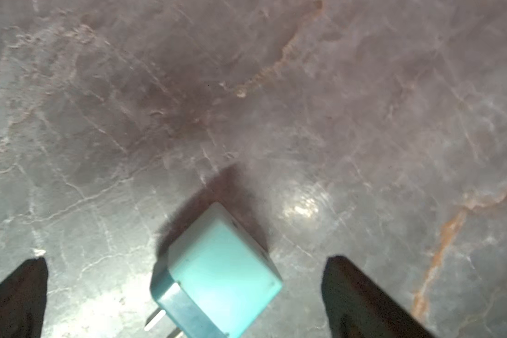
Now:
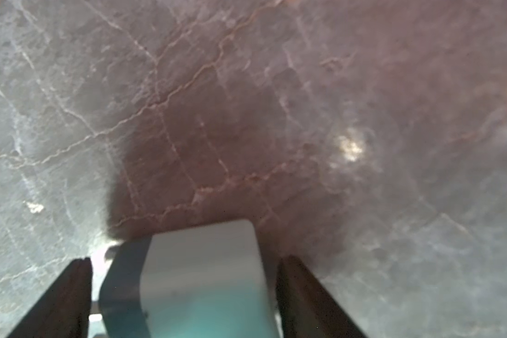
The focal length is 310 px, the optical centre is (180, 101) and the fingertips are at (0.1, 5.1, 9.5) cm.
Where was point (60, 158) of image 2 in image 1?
[60, 215]
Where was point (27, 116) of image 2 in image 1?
[40, 187]
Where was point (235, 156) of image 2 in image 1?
[174, 212]
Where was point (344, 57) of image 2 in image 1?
[234, 152]
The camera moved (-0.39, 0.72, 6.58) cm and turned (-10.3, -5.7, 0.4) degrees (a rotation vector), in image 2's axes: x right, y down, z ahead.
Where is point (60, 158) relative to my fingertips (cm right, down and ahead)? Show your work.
In image 1: (60, 215)
Lens distortion: small
With the camera's turn undone = (60, 215) rotated by (10.3, 5.7, -0.4) degrees = (100, 153)
Parallax in x = 100 - 60 = 40 px
Pixels from centre = 100 - 180 = -80 px
Depth = (focal length × move right - pixels from centre × move ahead) / parallax = (310 × (-0.39) - (-80) × 6.58) / 40 = (-120.9 - (-526.4)) / 40 = 405.5 / 40 = 10.1 cm
Right of the camera ≈ -3.9 cm
Down from the camera ≈ 1.7 cm
From the fingertips = (right, down, depth) - fingertips = (-3.9, 1.7, 10.1) - (0.1, 5.1, 9.5) = (-4.0, -3.4, 0.6) cm
Between the fingers? no
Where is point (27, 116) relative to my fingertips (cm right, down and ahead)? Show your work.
In image 1: (40, 187)
Lens distortion: small
With the camera's turn undone = (40, 187) rotated by (10.3, 5.7, -0.4) degrees = (80, 128)
Parallax in x = 80 - 27 = 53 px
Pixels from centre = 80 - 180 = -100 px
Depth = (focal length × move right - pixels from centre × move ahead) / parallax = (310 × (-0.39) - (-100) × 6.58) / 53 = (-120.9 - (-658)) / 53 = 537.1 / 53 = 10.1 cm
Right of the camera = (x - centre x) × depth / focal length = (27 - 180) × 10.1 / 310 = -5.0 cm
Down from the camera = (y - centre y) × depth / focal length = (116 - 101) × 10.1 / 310 = 0.5 cm
From the fingertips = (right, down, depth) - fingertips = (-5.0, 0.5, 10.1) - (0.1, 5.1, 9.5) = (-5.1, -4.6, 0.6) cm
Between the fingers? no
